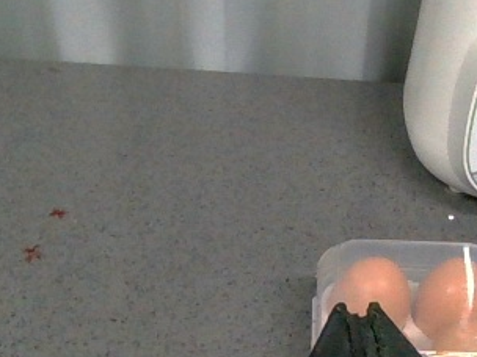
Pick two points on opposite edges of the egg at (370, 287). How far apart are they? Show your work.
Real size: about 3.6 cm
Edge pixels: (339, 280), (409, 296)
Size in pixels = sqrt((409 - 339)^2 + (296 - 280)^2) = 72 px
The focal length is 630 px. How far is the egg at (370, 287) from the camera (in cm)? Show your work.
Distance from the camera = focal length * real size / size in pixels = 630 * 3.6 / 72 = 31.5 cm
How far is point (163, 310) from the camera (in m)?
0.370
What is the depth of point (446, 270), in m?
0.316
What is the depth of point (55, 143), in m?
0.547
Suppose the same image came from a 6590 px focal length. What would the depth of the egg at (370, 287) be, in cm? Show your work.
Distance from the camera = focal length * real size / size in pixels = 6590 * 3.6 / 72 = 329.5 cm
